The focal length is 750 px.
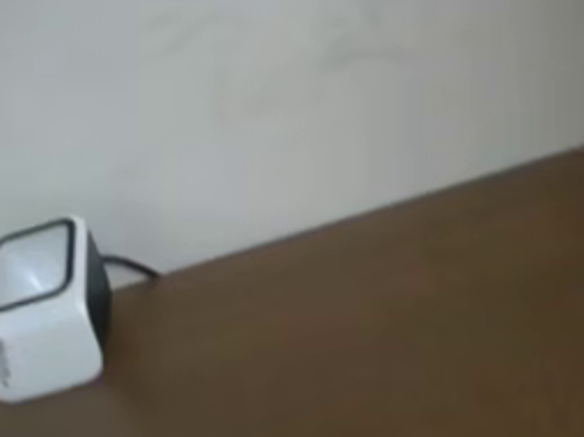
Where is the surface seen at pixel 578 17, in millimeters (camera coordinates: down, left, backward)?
(-162, -227, -615)

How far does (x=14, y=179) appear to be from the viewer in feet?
1.998

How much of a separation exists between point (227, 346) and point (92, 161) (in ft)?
0.672

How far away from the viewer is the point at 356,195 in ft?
2.139

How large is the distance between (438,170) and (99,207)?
0.292m

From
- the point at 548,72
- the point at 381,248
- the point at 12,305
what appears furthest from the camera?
the point at 548,72

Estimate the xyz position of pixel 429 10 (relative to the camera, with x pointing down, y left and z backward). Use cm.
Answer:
(-16.5, -10.7, -59.8)

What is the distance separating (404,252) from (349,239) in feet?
0.195

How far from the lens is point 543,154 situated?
0.658 m

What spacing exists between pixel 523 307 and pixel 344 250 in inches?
6.58

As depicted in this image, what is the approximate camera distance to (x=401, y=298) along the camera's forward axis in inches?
20.43

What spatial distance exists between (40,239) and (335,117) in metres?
0.259

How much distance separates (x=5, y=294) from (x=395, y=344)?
28.0 cm

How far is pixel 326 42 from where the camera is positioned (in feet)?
1.961

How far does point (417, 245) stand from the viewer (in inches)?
22.70

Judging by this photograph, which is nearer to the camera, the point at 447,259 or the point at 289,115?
the point at 447,259

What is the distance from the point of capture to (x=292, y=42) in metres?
0.594

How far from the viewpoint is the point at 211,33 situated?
0.584 m

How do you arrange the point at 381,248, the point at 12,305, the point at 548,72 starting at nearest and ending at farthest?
the point at 12,305 < the point at 381,248 < the point at 548,72

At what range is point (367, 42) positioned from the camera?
602 millimetres

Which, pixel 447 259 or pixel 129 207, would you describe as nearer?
pixel 447 259

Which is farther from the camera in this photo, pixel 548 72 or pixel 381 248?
pixel 548 72

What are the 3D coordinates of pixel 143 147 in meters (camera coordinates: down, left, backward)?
(-0.060, 0.125, -0.612)
